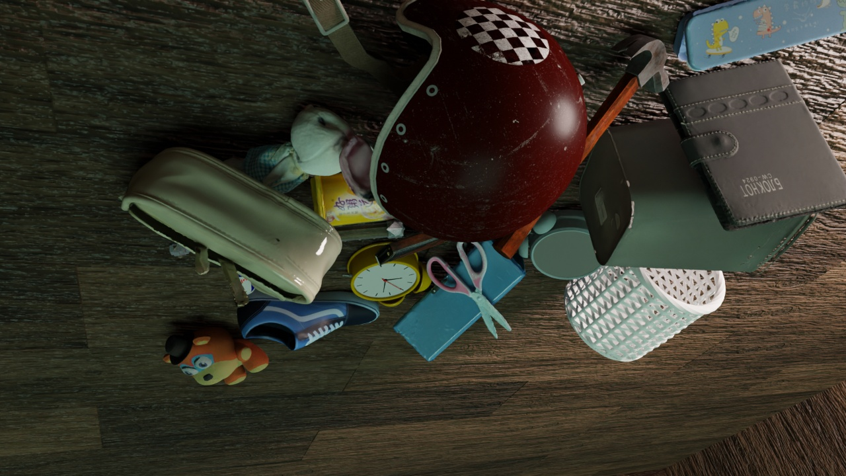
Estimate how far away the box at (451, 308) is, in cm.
102.1
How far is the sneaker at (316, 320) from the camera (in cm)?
99.9
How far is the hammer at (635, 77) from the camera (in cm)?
69.0
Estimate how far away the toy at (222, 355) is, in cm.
103.5
